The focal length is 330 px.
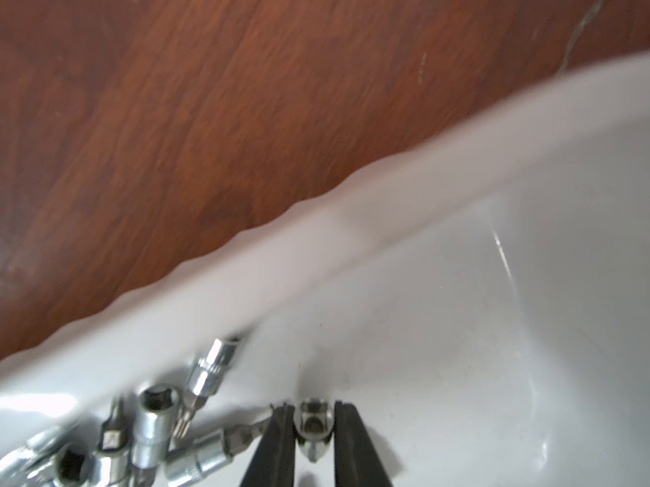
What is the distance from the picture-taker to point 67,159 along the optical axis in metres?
0.08

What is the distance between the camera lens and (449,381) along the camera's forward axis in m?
0.12

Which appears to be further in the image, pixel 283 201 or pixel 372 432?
pixel 372 432

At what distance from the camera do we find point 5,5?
6.9cm

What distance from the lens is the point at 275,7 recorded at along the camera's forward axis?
8.0 cm

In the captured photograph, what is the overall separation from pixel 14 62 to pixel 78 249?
4.2cm

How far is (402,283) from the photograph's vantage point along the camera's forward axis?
10.6 cm

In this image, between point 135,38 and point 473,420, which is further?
point 473,420

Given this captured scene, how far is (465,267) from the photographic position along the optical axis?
10.8cm

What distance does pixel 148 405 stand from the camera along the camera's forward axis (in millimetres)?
92

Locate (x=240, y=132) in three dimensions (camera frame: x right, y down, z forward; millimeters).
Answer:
(-22, -27, 85)

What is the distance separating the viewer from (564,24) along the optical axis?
3.78 inches

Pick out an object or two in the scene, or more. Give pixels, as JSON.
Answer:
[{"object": "storage box", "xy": [372, 226]}]

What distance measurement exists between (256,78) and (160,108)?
25 mm

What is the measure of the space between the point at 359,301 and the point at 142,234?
65mm

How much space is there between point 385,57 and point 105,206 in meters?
0.08

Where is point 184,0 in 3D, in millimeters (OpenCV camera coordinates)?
(-33, -53, 76)
